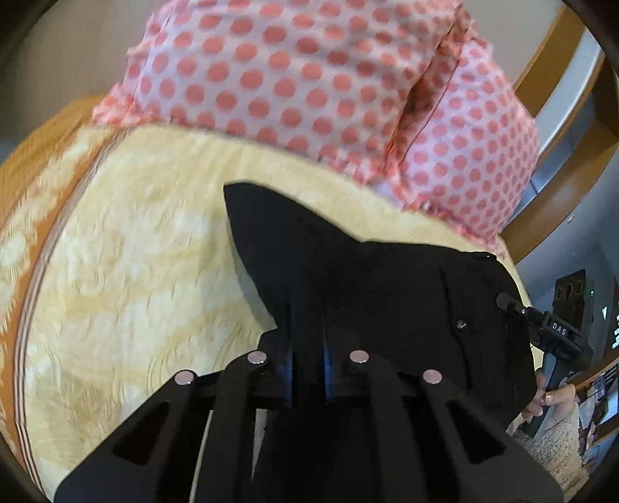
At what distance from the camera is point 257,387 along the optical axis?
0.069 metres

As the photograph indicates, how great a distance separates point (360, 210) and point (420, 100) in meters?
0.308

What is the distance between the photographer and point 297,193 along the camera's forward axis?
0.869 ft

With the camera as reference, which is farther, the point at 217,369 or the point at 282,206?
the point at 282,206

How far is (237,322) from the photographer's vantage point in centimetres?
15.1

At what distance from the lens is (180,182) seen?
0.200 m

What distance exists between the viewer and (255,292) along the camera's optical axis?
0.171m

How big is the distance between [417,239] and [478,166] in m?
0.223

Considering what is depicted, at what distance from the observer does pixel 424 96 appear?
0.358 metres

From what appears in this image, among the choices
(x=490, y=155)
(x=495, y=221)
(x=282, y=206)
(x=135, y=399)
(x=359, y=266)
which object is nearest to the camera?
(x=135, y=399)

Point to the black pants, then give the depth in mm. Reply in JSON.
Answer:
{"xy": [371, 286], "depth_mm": 196}

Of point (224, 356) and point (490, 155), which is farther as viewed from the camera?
point (490, 155)

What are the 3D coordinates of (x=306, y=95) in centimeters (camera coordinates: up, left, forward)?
(20.6, 0.4, 26.1)

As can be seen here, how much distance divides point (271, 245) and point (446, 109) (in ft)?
1.399

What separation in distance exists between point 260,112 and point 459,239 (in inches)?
16.81

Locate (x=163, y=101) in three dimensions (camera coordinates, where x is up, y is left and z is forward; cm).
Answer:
(20.4, 19.6, 22.7)

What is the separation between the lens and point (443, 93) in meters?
0.328

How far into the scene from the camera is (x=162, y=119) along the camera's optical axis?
0.804 ft
